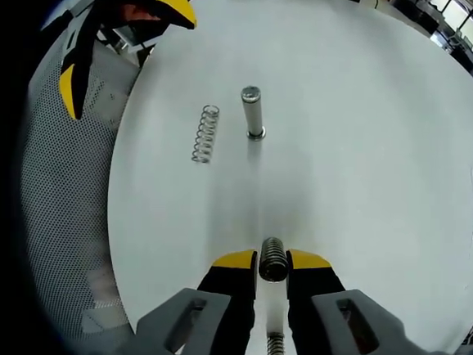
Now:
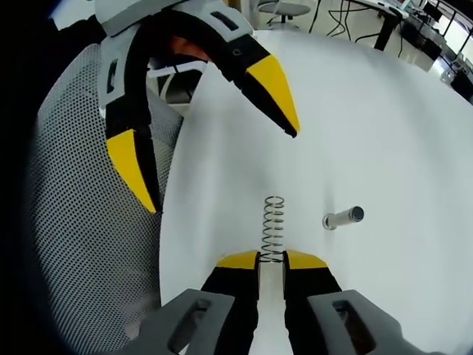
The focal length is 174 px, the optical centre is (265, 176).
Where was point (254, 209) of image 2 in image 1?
[177, 127]
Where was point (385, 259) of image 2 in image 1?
[337, 186]
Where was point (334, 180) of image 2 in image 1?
[262, 93]
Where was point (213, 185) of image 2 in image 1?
[149, 114]
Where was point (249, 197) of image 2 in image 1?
[174, 118]
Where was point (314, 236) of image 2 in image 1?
[234, 149]
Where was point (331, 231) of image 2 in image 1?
[255, 143]
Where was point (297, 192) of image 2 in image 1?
[219, 106]
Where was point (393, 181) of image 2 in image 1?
[344, 97]
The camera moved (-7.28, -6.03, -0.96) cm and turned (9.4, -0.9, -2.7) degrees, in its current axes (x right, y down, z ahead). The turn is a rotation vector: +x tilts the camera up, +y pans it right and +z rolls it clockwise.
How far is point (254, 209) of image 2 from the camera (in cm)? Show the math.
In image 1: (177, 127)
Lens distortion: too large to triangulate
Depth ≈ 17.0 cm
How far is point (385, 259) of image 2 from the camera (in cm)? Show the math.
In image 1: (337, 186)
Lens distortion: too large to triangulate
Depth ≈ 14.5 cm
